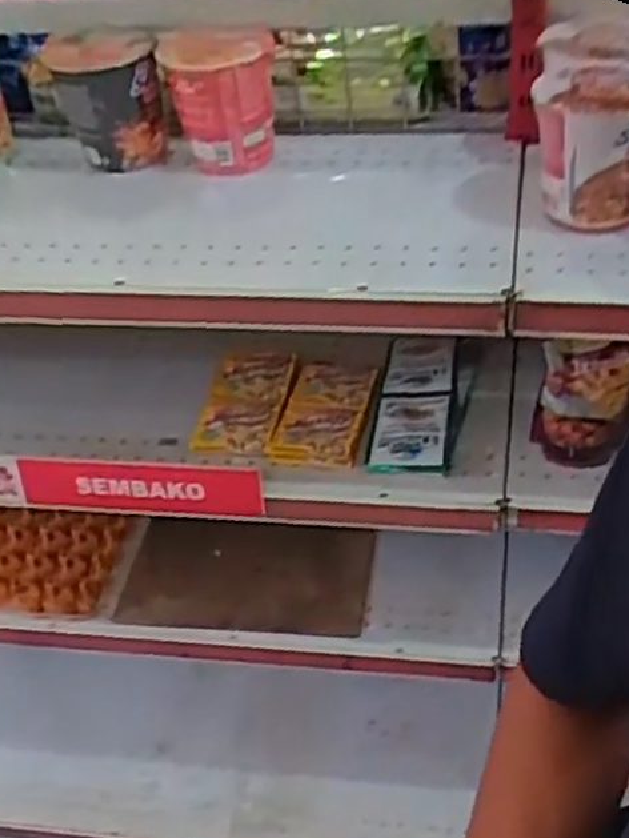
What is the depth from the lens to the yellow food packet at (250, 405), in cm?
102.5
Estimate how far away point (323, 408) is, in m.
1.000
